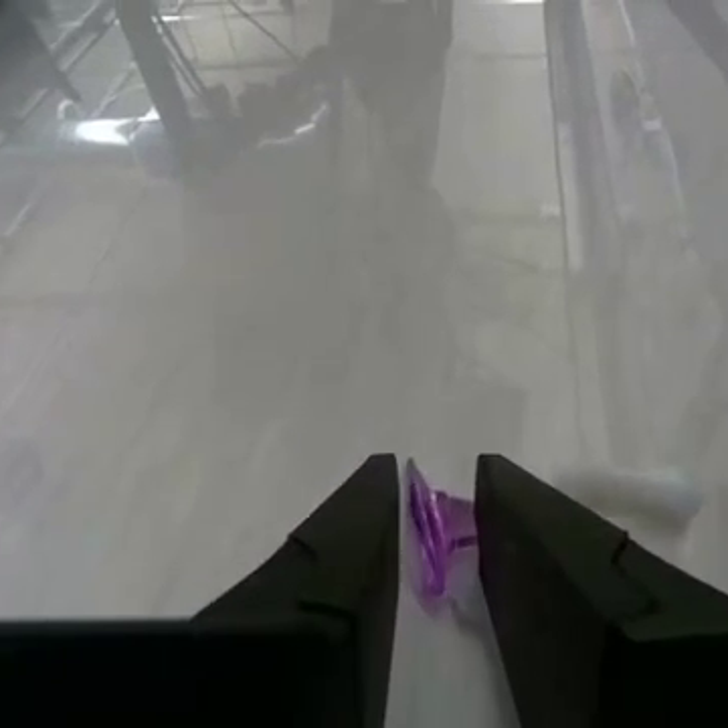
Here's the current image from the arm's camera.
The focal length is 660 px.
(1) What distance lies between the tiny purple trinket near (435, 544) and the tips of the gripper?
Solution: about 1.0 centimeters
